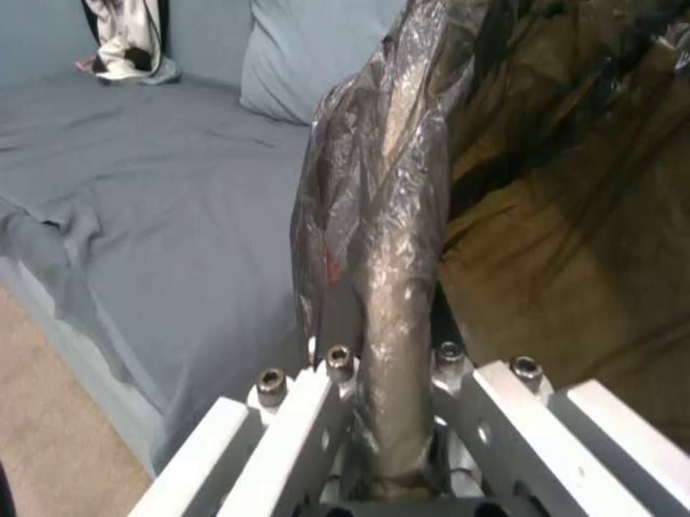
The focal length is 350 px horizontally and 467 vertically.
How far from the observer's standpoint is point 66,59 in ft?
3.78

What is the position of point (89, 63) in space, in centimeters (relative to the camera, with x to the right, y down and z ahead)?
(-82.3, -48.7, 113.1)

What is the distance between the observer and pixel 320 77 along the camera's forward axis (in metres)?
0.78

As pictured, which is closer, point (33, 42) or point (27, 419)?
point (27, 419)

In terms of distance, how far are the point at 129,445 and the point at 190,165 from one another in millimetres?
371

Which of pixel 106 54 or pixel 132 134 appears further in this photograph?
pixel 106 54

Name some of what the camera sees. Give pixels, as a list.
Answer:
- bin (388, 237)

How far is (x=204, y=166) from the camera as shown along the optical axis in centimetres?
63.0

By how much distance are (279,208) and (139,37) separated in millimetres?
900

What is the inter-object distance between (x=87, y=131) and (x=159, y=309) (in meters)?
0.56

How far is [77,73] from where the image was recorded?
1122 mm

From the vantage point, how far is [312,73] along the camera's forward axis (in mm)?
788

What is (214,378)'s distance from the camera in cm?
32.1

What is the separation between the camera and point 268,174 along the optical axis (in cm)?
62.0

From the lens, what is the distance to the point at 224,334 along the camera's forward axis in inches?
13.57

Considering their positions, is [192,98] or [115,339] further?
[192,98]

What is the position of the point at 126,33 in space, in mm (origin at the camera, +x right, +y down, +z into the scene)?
(-681, -543, 1095)

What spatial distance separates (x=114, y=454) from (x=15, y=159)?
0.42m
